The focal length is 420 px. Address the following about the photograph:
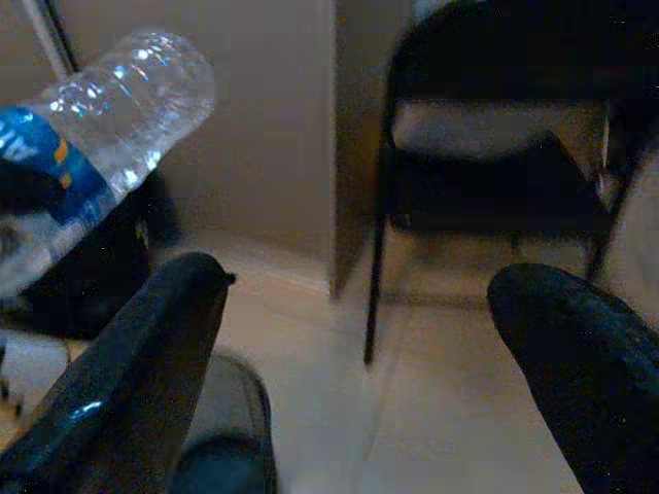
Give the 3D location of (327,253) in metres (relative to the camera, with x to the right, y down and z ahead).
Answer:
(-0.007, 0.026, 0.989)

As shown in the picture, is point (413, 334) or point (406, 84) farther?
point (413, 334)

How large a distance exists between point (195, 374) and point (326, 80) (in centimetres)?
73.7

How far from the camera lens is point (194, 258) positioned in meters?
0.091

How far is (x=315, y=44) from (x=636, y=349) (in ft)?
2.481

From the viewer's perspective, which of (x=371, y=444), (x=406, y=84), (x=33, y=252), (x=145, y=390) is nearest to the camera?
(x=145, y=390)

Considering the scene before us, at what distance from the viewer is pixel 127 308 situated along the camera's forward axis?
0.072m

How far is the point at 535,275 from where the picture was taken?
88 mm

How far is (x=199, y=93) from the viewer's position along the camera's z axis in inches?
10.79

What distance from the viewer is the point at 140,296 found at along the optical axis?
75 mm

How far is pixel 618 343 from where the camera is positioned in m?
0.065

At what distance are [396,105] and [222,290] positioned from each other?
619 millimetres

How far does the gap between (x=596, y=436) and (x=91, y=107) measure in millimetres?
261

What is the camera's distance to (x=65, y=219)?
0.221m

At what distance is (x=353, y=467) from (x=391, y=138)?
613mm

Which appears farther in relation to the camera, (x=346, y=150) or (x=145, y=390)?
(x=346, y=150)

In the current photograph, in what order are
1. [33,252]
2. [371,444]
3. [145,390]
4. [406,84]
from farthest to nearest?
[371,444] → [406,84] → [33,252] → [145,390]

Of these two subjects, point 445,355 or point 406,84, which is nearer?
point 406,84

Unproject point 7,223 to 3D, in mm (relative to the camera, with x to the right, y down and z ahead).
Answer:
(-155, -9, 198)

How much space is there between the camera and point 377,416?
849mm

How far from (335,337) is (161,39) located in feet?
2.661

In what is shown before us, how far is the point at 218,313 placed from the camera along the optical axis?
97 mm

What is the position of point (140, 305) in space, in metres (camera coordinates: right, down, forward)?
(-0.033, 0.011, 0.072)
